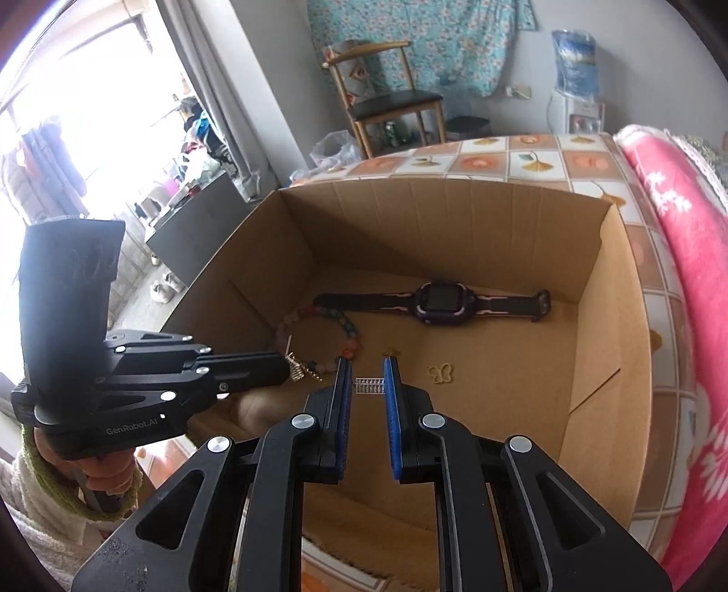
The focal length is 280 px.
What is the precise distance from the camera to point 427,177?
0.187m

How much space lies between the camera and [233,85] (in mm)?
1055

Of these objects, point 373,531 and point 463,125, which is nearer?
point 373,531

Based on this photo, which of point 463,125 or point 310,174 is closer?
point 463,125

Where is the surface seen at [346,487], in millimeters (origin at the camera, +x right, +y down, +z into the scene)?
(-19, 138, 174)

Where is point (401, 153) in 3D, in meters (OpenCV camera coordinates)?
(0.060, -0.296, 0.511)

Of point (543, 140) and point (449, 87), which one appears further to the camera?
point (449, 87)

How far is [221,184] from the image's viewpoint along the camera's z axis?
1.119m

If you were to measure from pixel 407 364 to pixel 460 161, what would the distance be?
36.6 centimetres

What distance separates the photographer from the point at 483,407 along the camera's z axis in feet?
0.600

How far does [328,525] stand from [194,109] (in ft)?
7.552

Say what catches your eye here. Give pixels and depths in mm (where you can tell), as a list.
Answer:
- cardboard box [605, 255]: 136 mm
- dark wristwatch [439, 303]: 233 mm
- thin gold chain [303, 370]

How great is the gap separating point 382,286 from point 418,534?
0.223 meters

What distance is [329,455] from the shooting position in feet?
0.222

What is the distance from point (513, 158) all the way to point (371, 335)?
369 mm

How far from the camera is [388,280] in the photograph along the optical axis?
0.930 feet

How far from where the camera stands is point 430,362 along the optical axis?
218 millimetres

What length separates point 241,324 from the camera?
0.247 m
